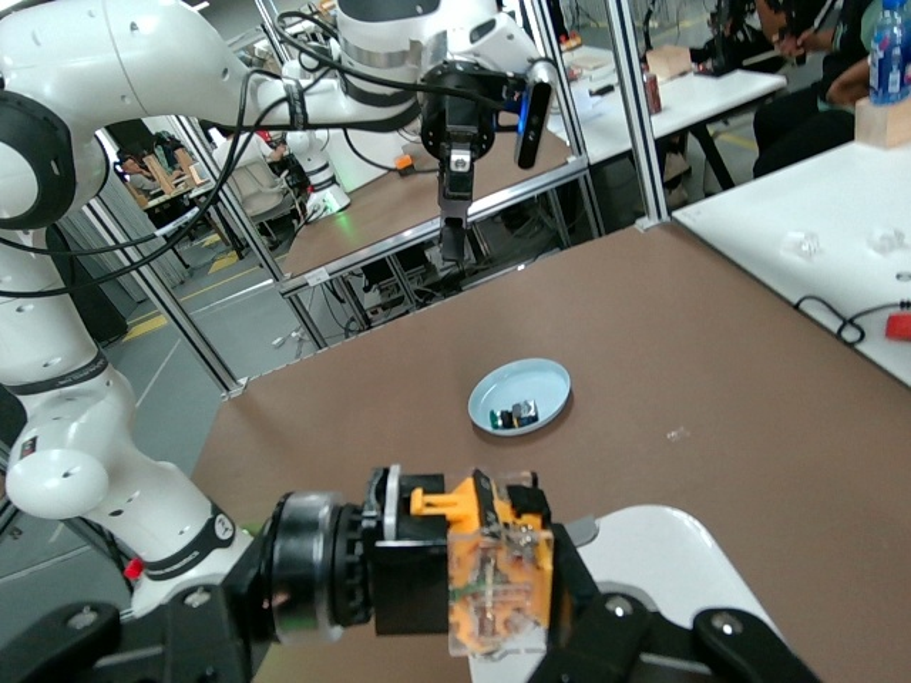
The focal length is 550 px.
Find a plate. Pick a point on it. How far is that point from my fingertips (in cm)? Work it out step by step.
Where the fingertips would meet: pixel (422, 544), depth ≈ 16.4 cm
Plate: pixel (538, 380), depth ≈ 98.2 cm
Forward = object depth − fingertip depth = 98.2 − 16.4 = 81.8 cm
Right of the fingertips ≈ 15.2 cm
Down from the fingertips ≈ 0.5 cm
Total distance = √(forward² + right² + down²) = √(81.8² + 15.2² + 0.5²) = 83.2 cm
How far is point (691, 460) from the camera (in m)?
0.746
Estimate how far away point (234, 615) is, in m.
0.114
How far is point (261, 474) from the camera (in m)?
1.080
